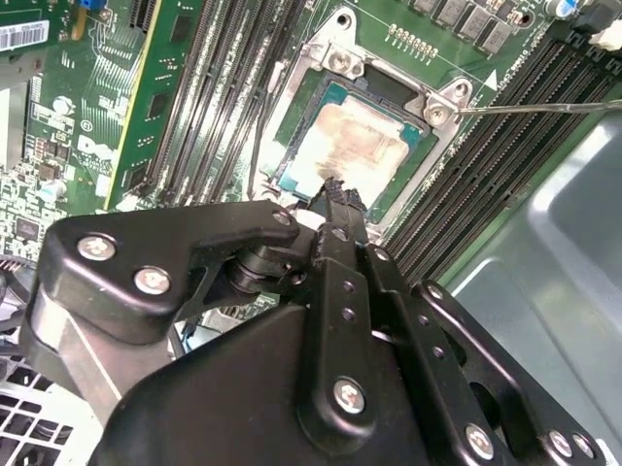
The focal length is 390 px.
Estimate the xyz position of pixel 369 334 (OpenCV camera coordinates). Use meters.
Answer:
(0.013, 0.021, 0.080)

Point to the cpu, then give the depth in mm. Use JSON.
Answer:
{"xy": [356, 146], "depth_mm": 166}

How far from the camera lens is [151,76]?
0.133 m

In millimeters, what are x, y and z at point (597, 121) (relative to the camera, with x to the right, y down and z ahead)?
(126, -48, 167)

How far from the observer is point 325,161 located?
171 mm

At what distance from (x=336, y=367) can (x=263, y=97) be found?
4.98 inches

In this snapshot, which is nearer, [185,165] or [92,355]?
[92,355]

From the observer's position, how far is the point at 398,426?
7.0 centimetres

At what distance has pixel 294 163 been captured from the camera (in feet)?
0.567

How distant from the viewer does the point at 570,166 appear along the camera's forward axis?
0.576 feet

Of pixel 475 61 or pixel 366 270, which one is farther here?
pixel 475 61

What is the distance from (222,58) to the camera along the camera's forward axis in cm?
15.2

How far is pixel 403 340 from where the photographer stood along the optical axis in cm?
8.9

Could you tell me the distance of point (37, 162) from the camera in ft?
0.596

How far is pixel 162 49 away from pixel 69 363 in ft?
0.349

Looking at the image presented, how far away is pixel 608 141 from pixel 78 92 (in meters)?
0.229

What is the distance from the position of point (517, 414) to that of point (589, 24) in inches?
5.11
